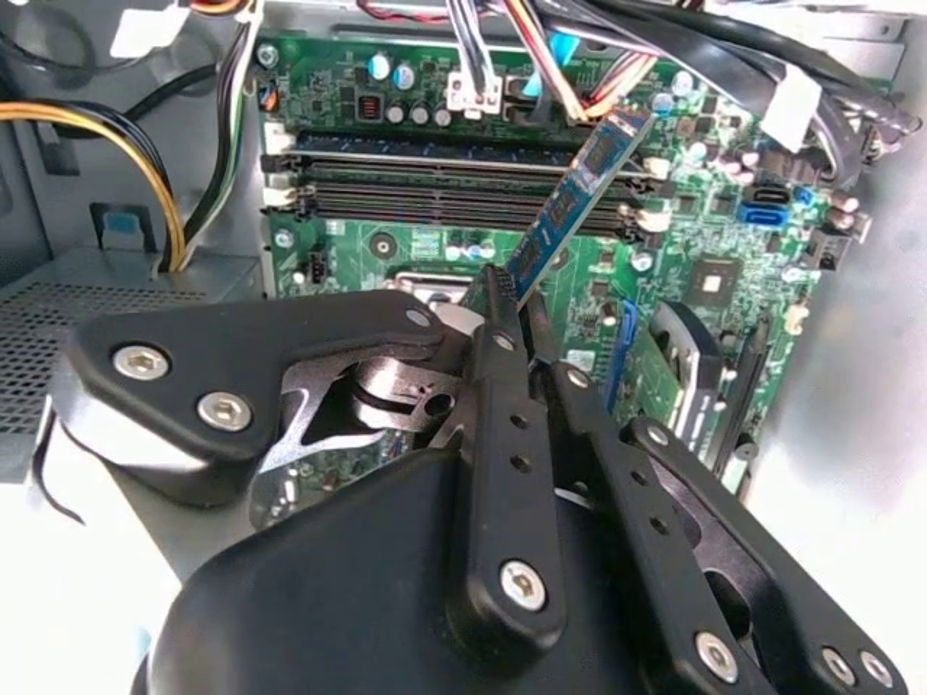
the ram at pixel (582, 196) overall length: 0.06 metres
